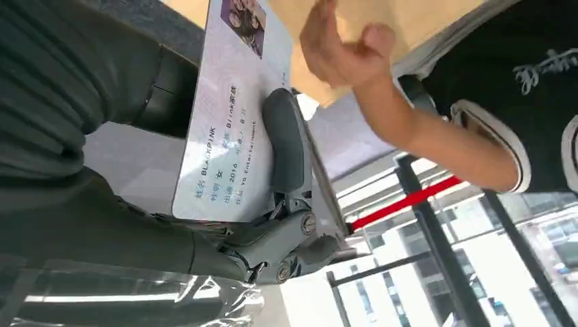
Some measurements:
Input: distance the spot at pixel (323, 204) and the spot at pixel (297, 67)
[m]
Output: About 1.00 m.
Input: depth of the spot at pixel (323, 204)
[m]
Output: About 1.44 m.
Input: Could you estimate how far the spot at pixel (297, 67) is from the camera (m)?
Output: About 0.52 m.
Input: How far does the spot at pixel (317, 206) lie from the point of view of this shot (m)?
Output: About 1.37 m.
